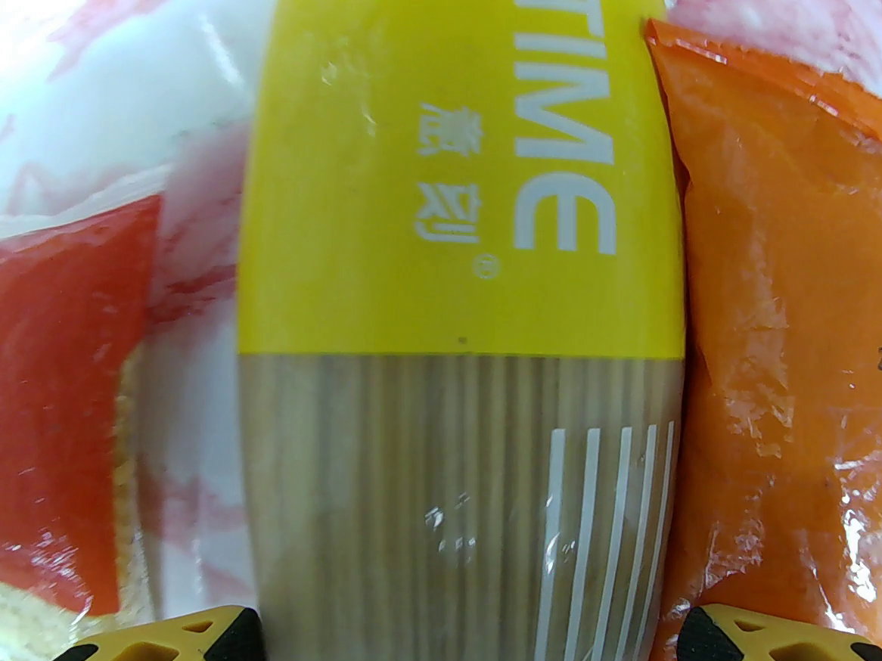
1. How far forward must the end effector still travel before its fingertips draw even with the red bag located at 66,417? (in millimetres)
6 mm ahead.
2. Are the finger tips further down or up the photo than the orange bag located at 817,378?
The finger tips are further down in the photo.
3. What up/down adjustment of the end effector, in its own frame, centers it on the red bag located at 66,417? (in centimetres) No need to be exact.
You'd move 4 cm up.
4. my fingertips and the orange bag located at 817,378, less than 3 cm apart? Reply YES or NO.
NO
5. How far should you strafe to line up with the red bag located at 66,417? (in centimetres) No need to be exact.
Probably 7 cm left.
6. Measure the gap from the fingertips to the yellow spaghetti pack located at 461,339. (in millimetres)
Roughly 57 mm.
